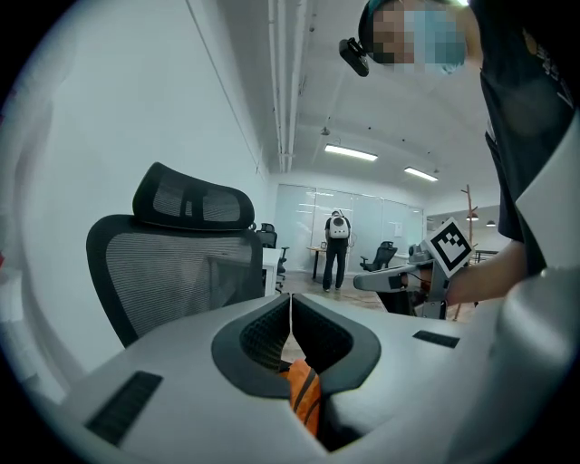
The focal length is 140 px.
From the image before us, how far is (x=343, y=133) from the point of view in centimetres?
288.6

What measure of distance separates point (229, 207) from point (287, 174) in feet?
12.06

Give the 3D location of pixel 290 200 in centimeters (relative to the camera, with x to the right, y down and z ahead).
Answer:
(-0.7, -76.5, 375.0)

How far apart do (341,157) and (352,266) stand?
327.5 cm

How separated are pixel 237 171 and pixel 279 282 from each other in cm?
215.4

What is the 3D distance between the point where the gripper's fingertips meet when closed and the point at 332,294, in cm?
268.2

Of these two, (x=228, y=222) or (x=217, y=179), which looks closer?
(x=228, y=222)

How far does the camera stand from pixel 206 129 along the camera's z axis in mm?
792

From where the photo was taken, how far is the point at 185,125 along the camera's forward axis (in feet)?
1.91

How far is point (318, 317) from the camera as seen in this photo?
7.1 centimetres

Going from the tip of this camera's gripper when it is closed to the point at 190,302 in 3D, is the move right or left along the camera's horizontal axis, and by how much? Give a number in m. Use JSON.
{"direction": "left", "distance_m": 0.258}

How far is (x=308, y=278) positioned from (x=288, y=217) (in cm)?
166.4

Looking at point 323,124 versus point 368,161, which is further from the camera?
point 368,161

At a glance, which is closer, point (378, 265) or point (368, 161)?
point (378, 265)

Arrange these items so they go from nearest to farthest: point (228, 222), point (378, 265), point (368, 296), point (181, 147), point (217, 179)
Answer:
point (228, 222) < point (181, 147) < point (217, 179) < point (368, 296) < point (378, 265)

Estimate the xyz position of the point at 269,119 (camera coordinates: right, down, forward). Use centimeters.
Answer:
(-43.9, -227.6, 239.8)

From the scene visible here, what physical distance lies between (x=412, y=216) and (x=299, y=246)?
4204 millimetres

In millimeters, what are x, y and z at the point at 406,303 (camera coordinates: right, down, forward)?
(194, 126, 172)

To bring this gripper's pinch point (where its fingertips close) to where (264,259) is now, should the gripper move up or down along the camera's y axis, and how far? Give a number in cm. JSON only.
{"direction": "down", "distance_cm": 23.1}

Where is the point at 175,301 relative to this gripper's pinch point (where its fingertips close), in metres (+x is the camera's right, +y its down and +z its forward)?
(-0.278, 0.118, 0.132)

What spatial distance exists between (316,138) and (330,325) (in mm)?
4064

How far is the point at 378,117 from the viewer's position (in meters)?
2.37

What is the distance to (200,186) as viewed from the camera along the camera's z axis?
1.248ft

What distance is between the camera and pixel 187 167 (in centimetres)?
71.1

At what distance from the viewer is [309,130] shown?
2.95m

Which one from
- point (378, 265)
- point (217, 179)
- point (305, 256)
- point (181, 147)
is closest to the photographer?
point (181, 147)

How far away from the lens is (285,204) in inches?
146.99
